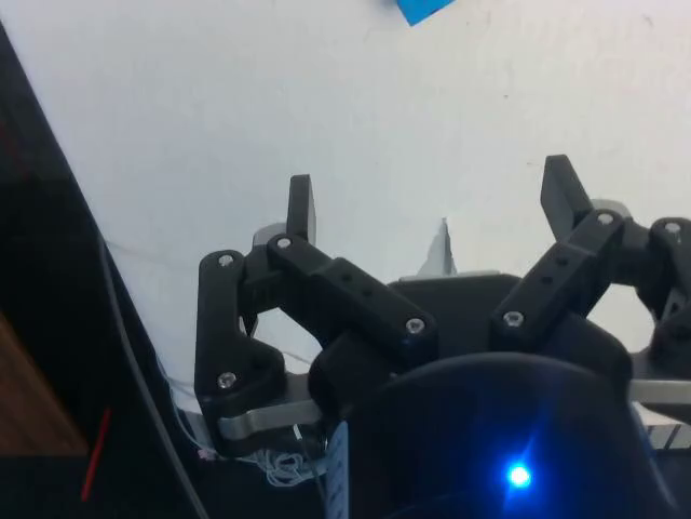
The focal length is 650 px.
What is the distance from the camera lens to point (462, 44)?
561 millimetres

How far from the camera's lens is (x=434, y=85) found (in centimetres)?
58.9

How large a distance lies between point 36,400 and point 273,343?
44.7cm

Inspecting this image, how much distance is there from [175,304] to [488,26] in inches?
19.12

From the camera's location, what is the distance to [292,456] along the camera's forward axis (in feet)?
3.538

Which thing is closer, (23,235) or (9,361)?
(9,361)

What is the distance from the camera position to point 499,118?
0.613 metres

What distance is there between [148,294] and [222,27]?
0.364 metres

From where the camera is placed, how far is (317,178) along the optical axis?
2.185 ft

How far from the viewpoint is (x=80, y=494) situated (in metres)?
1.146

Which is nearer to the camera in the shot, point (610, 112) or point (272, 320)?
point (610, 112)

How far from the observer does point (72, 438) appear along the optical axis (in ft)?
3.696

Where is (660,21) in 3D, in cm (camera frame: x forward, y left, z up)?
(54.5, -25.7, 20.6)

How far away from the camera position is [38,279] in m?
1.270

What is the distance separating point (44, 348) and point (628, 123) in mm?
1044

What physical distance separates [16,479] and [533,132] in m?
1.049

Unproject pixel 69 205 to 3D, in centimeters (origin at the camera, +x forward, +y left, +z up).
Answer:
(138.8, 58.3, 13.7)

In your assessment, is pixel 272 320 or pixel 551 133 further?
pixel 272 320

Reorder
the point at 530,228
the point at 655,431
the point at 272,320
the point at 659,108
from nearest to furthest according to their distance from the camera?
the point at 659,108 → the point at 530,228 → the point at 272,320 → the point at 655,431

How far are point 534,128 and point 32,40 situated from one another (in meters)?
0.452

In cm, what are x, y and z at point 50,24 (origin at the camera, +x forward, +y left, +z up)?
(55.2, 24.8, 20.6)

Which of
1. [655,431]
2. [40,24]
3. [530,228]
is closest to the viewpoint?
[40,24]

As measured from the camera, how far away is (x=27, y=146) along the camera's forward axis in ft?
5.034
